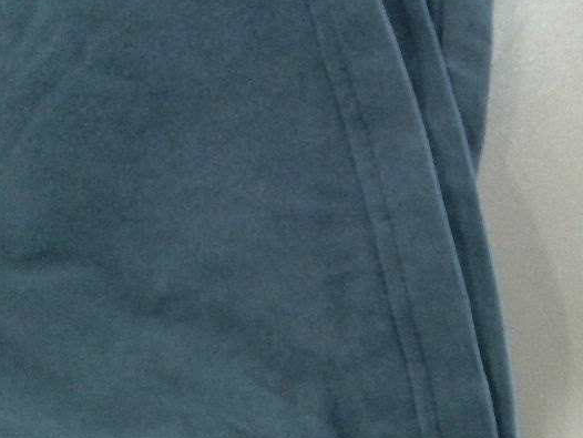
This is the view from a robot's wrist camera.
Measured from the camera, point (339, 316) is 14 cm away.
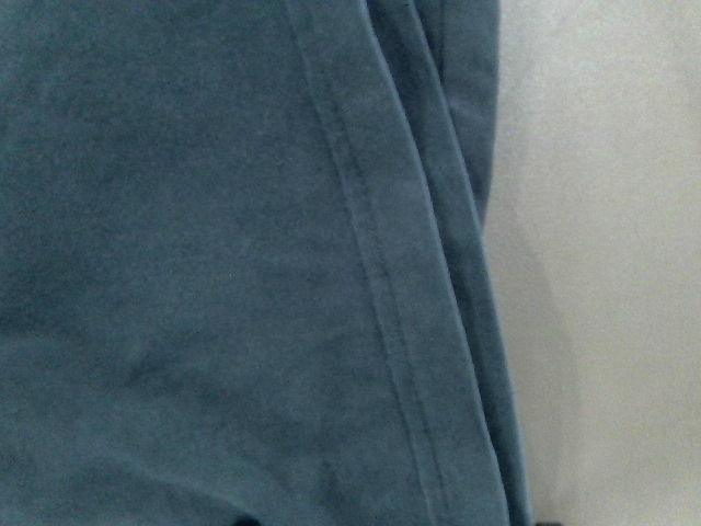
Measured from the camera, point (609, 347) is 13 cm away.
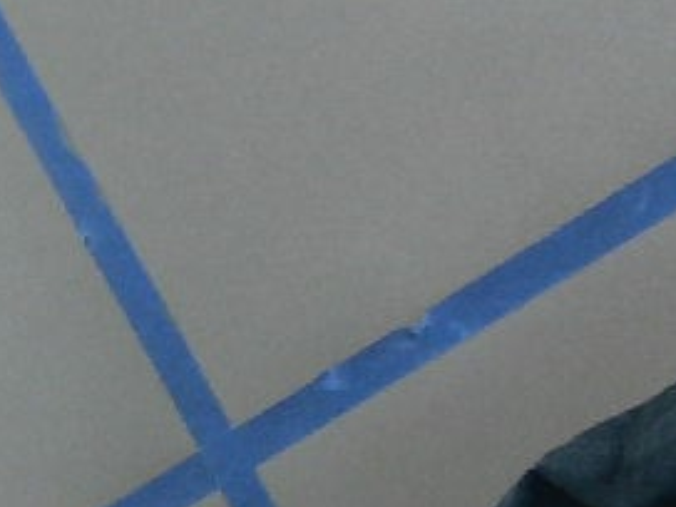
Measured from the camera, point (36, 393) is 28 cm away.
